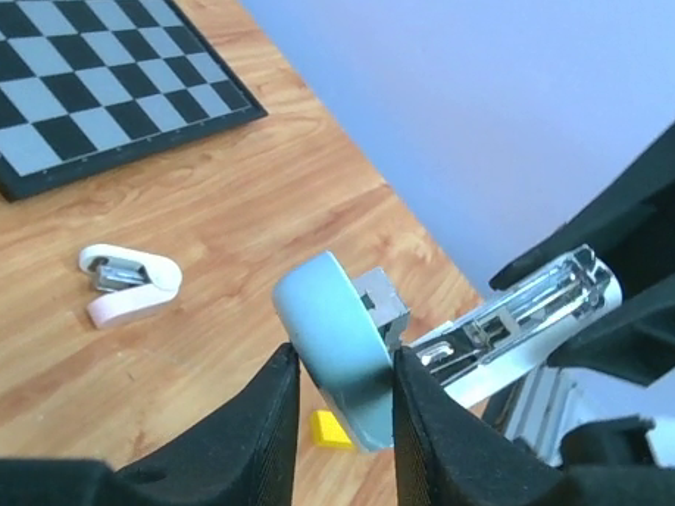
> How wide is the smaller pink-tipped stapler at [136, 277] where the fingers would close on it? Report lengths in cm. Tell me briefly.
Just about 5.8 centimeters.
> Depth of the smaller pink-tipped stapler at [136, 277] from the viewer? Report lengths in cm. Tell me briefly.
Roughly 42.8 centimeters from the viewpoint.
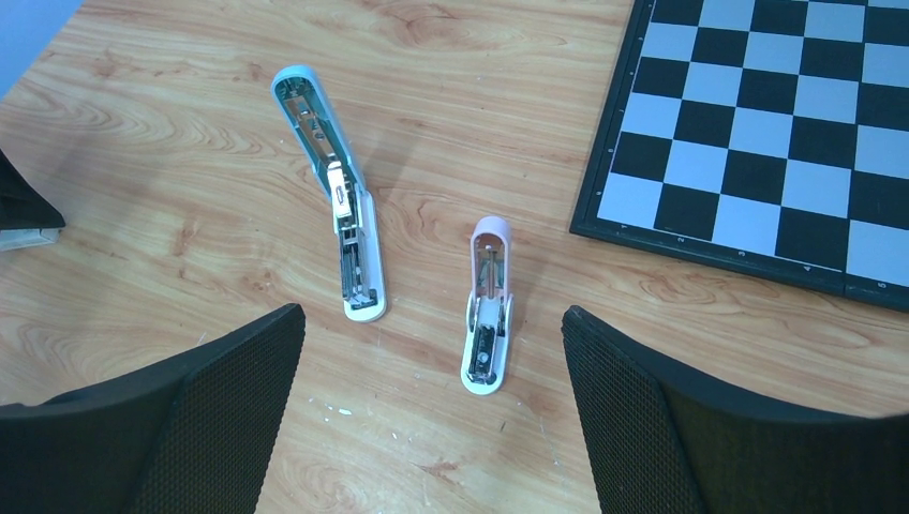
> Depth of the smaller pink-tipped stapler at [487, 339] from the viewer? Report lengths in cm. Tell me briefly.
Roughly 29.5 centimeters from the viewpoint.
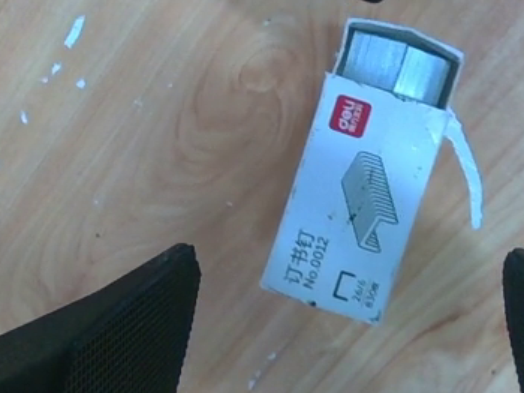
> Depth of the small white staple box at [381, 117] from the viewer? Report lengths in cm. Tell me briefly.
Roughly 15.1 centimeters from the viewpoint.
